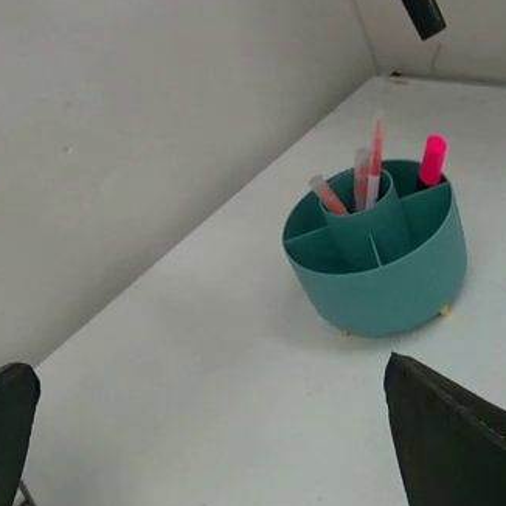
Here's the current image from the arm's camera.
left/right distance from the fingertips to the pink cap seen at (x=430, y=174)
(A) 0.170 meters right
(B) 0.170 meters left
(A)
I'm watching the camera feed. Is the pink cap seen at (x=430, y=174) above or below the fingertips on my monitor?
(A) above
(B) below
(A)
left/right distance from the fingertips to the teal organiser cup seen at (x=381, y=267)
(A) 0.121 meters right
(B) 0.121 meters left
(A)
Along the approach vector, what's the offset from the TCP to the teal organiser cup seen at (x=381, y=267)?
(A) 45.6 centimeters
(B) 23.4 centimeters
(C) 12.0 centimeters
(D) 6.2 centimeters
(B)
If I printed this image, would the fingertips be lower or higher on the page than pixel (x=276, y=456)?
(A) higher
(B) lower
(A)
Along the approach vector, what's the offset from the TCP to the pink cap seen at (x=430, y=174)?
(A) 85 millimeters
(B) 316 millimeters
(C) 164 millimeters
(B)
